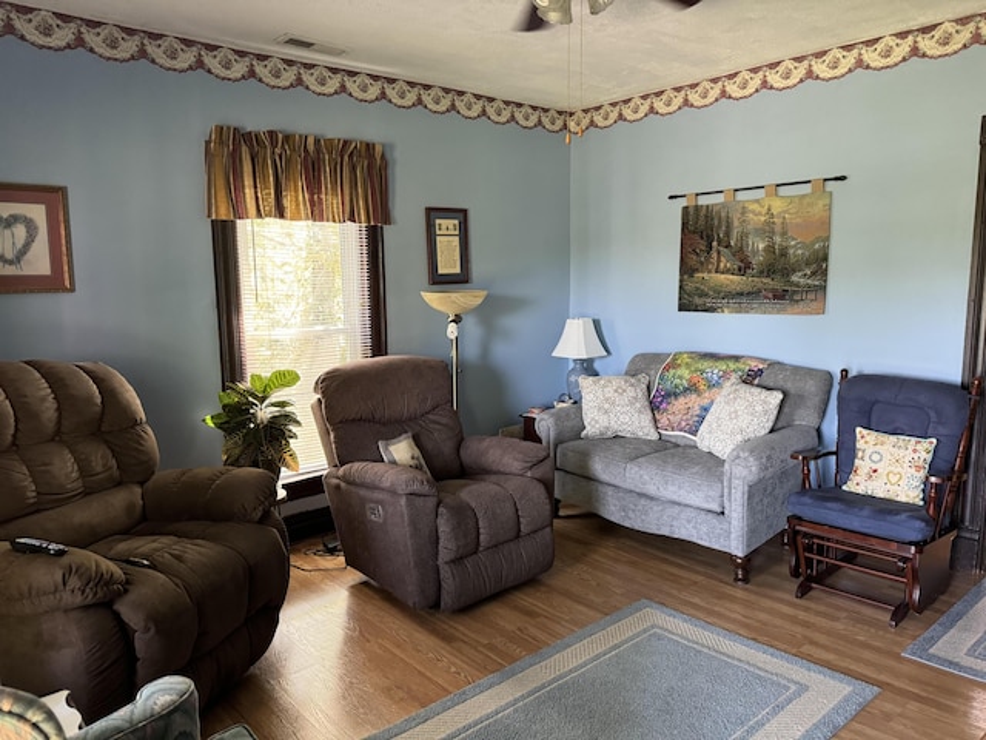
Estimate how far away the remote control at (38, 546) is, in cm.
214.3
